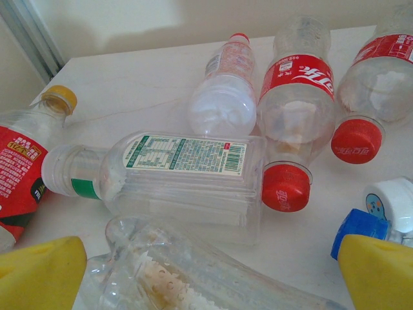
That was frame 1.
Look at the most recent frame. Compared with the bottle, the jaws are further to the left in the image.
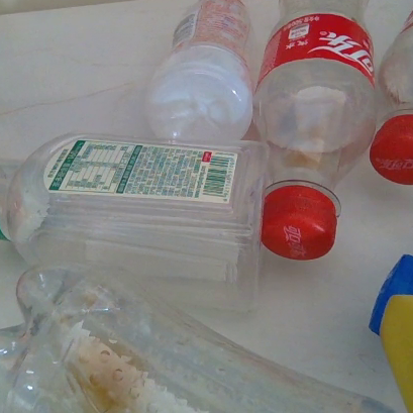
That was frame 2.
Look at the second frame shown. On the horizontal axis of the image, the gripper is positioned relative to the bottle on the left.
